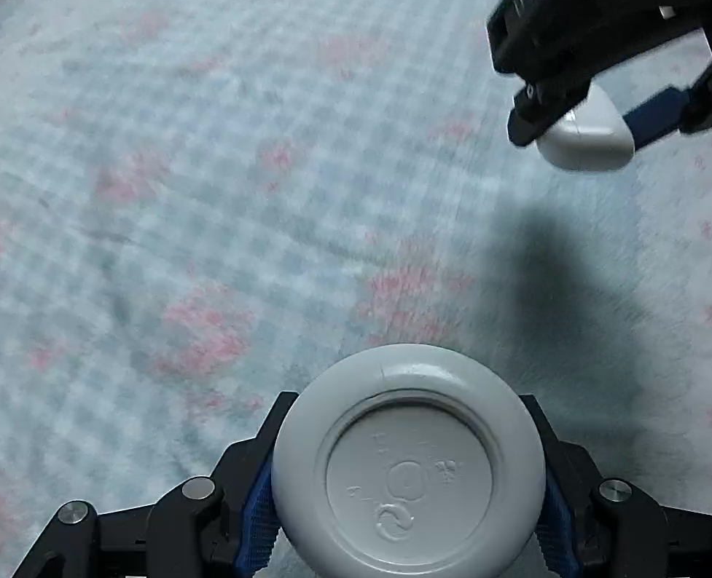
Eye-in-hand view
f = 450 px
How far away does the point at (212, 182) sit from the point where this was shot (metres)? 0.224
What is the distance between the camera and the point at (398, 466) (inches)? 3.4
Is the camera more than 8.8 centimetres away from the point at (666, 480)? Yes.
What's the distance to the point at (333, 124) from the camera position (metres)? 0.240
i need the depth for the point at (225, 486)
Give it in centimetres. 8.3
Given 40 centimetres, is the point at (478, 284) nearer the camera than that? Yes.
